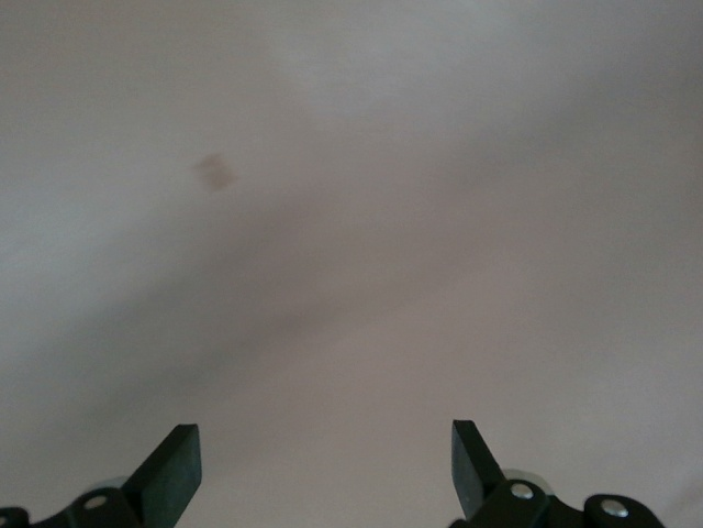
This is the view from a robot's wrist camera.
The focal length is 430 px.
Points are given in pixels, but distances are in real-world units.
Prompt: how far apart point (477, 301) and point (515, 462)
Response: 23.2 cm

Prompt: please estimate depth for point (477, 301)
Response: 45.8 cm

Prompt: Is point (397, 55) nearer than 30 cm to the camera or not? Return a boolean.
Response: false

